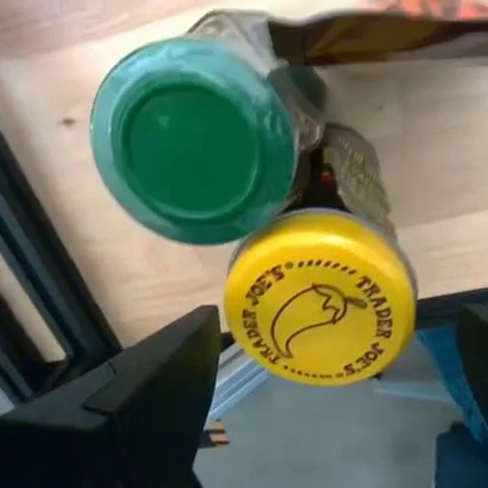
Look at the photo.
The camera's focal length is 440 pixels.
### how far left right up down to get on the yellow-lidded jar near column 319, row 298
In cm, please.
left by 0.4 centimeters / up by 1.0 centimeters

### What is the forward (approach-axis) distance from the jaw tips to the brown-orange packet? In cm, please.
approximately 9.3 centimeters

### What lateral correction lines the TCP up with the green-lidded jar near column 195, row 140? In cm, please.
left by 3.1 centimeters

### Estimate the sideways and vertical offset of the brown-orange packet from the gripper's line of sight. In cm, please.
right by 5.2 centimeters / up by 7.8 centimeters

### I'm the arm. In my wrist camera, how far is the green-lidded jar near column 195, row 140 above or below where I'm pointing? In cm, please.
up by 4.5 centimeters

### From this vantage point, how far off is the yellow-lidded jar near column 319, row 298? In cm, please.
approximately 10.2 centimeters

